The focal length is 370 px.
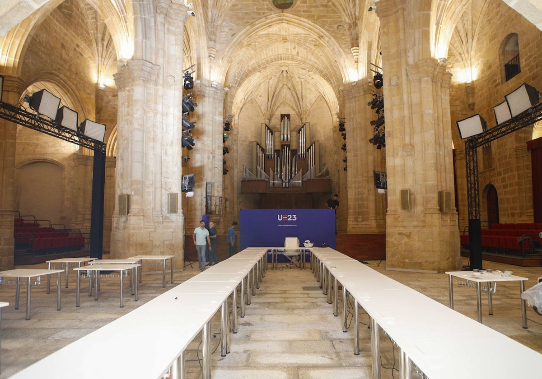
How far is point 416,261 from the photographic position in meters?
8.62

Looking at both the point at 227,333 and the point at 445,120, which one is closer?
the point at 227,333

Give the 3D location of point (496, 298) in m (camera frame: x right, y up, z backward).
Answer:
(3.49, -1.70, -5.71)

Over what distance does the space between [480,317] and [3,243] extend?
11269 millimetres

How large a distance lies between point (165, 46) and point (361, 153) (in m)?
8.85

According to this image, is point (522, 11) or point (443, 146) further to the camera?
point (443, 146)

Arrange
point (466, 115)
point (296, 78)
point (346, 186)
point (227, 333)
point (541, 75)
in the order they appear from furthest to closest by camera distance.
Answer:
point (296, 78) > point (346, 186) > point (466, 115) > point (541, 75) > point (227, 333)

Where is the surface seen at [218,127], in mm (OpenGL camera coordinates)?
(-2333, 2733, -16359)

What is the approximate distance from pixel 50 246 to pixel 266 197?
45.6 feet

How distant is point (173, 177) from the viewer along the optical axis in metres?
9.38

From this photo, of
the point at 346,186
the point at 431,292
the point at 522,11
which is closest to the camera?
the point at 522,11

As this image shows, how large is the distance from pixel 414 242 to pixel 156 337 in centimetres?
784

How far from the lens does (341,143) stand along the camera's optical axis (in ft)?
71.4

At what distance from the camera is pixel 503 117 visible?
8016 mm

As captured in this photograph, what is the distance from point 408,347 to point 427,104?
27.5ft

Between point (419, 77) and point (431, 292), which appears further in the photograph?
point (419, 77)

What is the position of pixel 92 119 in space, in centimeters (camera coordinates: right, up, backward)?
(-754, 296, -1558)

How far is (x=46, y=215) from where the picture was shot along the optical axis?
1580 cm

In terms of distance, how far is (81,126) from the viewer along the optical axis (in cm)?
902

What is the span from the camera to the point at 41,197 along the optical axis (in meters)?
15.8

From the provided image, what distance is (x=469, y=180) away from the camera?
8945 mm

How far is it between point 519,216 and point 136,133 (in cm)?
1277

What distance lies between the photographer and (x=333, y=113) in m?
23.5
